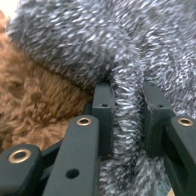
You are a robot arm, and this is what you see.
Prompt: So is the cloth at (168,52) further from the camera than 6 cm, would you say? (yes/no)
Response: yes

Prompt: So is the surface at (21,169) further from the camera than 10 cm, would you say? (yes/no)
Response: no

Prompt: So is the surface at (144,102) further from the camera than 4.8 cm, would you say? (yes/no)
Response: yes

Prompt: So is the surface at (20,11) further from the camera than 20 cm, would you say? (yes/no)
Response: no

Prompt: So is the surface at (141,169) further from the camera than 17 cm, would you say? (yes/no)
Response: no

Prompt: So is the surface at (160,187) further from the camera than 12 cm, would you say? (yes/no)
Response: no

